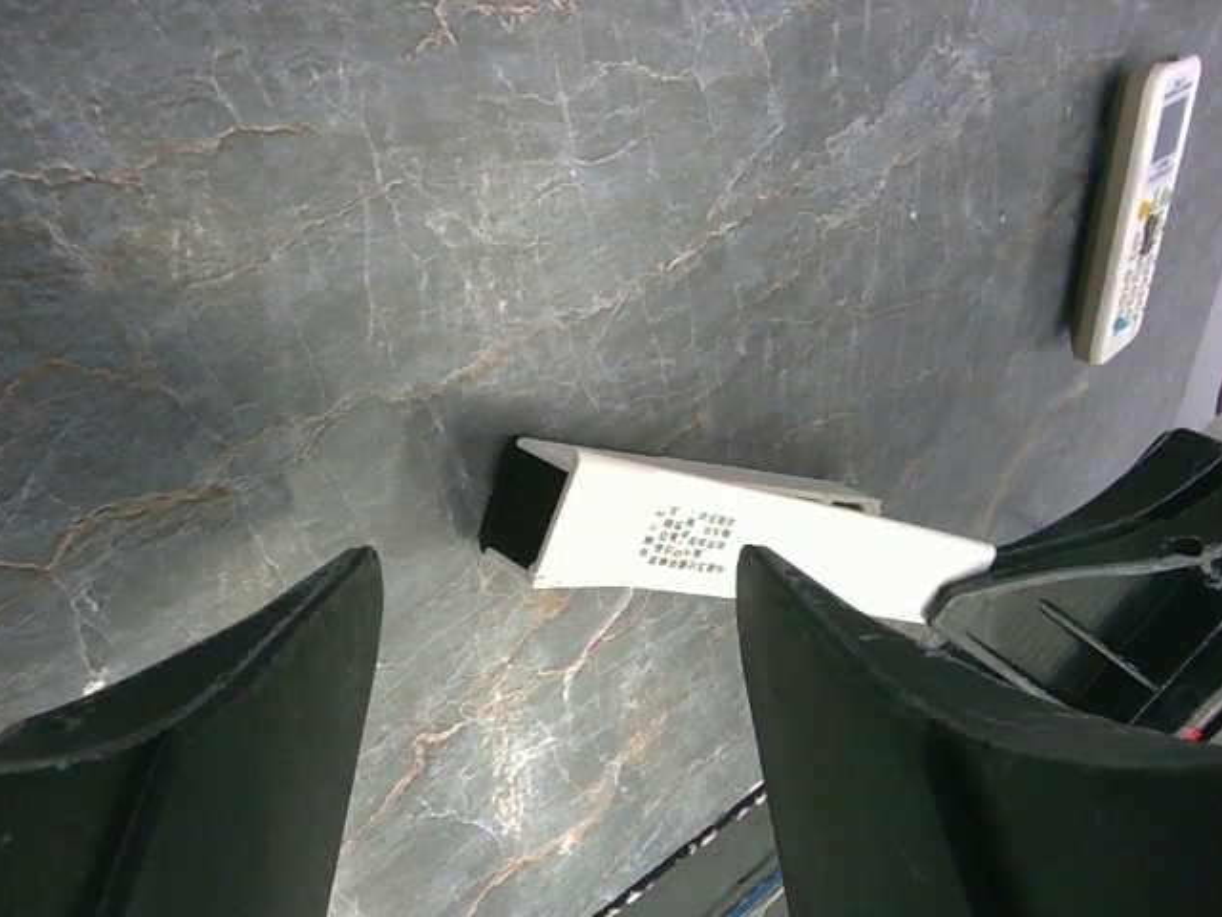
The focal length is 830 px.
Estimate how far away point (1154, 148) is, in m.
0.35
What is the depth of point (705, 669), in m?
0.28
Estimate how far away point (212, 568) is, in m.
0.15
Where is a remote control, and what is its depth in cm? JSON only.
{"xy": [1158, 94], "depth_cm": 33.2}
